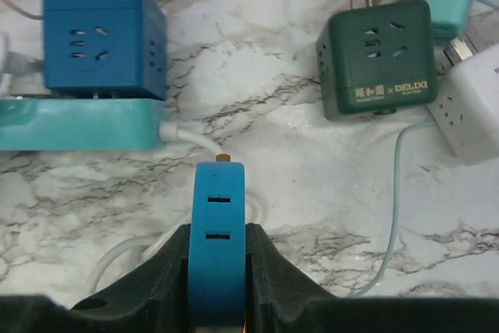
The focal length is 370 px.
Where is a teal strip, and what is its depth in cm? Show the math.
Location: (57, 125)
Endpoints: (57, 98), (57, 150)
Size in pixels = 150 - 98 = 52 px
Actual size ~ 3.1 cm
Distance from the camera = focal length * actual size / size in pixels = 370 * 3.1 / 52 = 22.1 cm
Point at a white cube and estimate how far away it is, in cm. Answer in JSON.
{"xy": [496, 99], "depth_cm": 19.7}
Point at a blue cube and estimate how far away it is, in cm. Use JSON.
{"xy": [104, 38], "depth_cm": 20.4}
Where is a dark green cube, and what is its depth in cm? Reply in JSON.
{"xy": [375, 62], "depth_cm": 20.1}
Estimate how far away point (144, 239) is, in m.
0.277
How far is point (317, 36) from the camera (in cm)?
25.7
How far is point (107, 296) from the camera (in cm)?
7.8
